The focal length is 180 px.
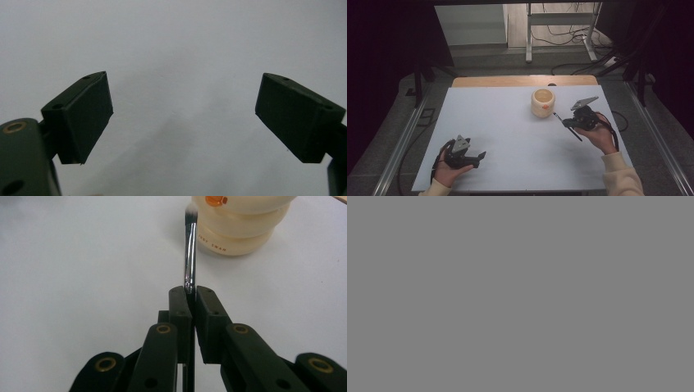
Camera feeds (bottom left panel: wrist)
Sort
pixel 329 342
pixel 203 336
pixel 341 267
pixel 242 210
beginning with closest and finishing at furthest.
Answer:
pixel 203 336
pixel 242 210
pixel 329 342
pixel 341 267

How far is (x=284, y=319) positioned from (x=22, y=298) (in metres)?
0.307

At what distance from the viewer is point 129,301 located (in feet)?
0.681

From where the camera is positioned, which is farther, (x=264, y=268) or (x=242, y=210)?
(x=264, y=268)

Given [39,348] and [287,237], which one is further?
[287,237]

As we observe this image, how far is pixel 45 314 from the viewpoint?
0.678ft

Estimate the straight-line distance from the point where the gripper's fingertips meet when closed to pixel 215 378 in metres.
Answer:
0.104

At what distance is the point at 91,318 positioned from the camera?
203 mm

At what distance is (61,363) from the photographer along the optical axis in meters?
0.186

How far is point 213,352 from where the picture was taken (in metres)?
0.077

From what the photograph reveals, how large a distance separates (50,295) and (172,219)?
18.6 cm

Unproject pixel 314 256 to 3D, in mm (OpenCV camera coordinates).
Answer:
(173, -46, 218)

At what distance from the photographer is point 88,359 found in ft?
0.612

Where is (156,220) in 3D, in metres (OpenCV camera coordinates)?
(-0.023, -0.103, 0.249)

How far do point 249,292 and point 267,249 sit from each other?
6.7 cm

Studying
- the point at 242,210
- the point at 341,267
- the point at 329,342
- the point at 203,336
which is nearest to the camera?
the point at 203,336

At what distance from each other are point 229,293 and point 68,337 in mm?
188

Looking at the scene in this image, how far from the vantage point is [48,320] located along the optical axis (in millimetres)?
204

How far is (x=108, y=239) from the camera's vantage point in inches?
9.52

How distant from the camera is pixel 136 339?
0.192m

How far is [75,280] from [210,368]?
189mm

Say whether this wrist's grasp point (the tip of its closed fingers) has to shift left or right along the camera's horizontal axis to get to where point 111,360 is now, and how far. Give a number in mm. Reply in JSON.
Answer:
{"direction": "left", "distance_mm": 29}

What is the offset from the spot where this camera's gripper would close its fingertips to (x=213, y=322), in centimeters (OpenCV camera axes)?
(0.8, 0.5, -3.7)

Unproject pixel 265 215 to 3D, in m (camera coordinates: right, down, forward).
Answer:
(0.083, -0.070, 0.159)

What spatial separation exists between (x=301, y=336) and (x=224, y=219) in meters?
0.145

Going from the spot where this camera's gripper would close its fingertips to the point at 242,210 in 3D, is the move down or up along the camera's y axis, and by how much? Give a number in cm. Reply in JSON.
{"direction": "up", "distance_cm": 7.8}
